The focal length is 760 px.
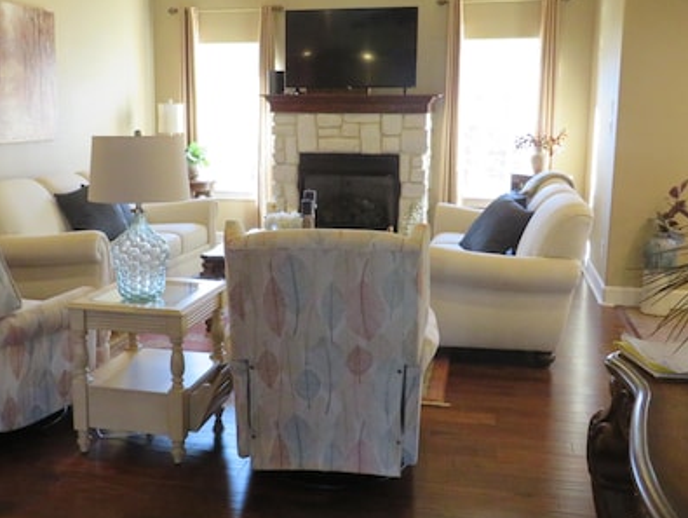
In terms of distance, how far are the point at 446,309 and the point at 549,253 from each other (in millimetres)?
627

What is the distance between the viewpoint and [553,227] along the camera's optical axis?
13.4 ft

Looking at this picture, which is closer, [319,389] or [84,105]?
[319,389]

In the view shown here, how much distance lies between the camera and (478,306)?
13.9 feet

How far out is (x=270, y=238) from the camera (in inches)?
97.3

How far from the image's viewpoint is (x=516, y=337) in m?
4.26

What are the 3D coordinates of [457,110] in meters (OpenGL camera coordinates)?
(1.07, 1.40, -7.23)

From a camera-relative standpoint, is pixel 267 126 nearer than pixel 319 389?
No

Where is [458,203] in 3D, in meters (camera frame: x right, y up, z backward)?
(1.10, 0.54, -7.34)

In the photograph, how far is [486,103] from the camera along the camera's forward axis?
7.31 metres

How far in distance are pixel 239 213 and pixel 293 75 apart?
1.53 metres

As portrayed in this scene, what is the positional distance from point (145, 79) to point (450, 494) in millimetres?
5990

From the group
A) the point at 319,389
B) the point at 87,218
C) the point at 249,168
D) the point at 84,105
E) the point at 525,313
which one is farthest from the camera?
the point at 249,168

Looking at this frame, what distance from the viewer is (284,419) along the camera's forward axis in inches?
108

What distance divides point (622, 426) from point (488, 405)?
2199 mm

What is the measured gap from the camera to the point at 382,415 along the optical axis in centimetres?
271

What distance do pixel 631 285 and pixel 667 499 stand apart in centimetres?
510

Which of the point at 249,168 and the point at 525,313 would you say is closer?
the point at 525,313

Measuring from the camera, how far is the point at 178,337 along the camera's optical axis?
2949 mm

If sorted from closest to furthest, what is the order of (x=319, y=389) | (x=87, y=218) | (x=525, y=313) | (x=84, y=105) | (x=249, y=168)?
(x=319, y=389) < (x=525, y=313) < (x=87, y=218) < (x=84, y=105) < (x=249, y=168)

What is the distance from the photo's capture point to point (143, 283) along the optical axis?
10.4 ft

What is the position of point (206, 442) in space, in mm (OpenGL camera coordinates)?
(-599, -793, -3286)

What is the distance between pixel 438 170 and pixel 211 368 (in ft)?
14.8
